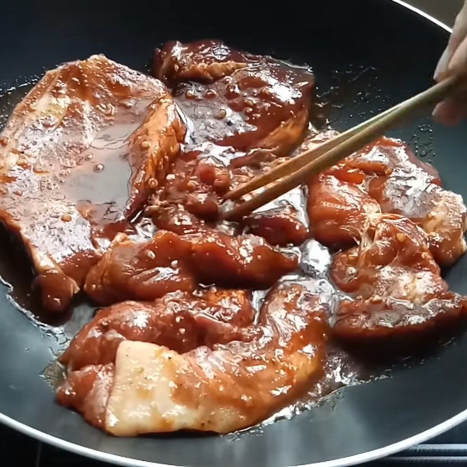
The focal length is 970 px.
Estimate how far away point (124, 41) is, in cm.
64.7
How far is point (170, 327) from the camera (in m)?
0.490
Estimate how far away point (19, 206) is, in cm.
54.1
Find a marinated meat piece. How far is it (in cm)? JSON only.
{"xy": [220, 373], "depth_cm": 47.1}
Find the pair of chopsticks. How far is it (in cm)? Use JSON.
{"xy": [330, 152], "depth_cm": 51.0}
